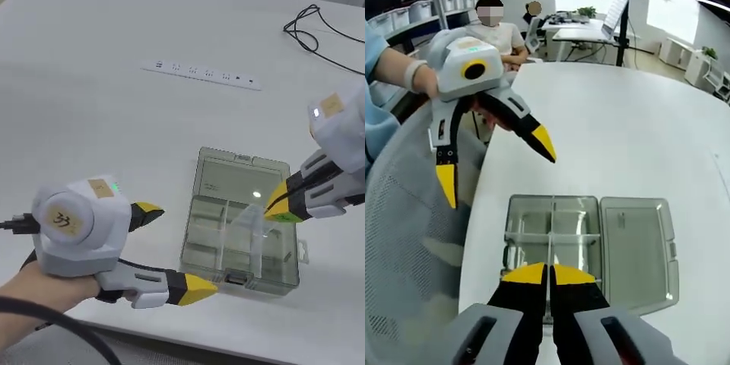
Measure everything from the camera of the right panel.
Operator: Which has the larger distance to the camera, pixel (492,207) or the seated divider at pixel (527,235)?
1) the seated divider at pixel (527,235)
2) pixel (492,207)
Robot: 2
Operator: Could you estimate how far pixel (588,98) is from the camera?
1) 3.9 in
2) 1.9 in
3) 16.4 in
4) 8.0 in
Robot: 3
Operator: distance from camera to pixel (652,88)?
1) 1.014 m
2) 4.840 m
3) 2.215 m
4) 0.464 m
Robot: 4
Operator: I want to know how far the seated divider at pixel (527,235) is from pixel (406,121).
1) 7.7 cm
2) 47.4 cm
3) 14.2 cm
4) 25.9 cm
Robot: 4
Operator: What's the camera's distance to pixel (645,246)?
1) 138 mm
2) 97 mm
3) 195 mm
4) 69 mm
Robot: 3
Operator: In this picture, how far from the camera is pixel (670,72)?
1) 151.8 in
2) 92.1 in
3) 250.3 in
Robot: 2
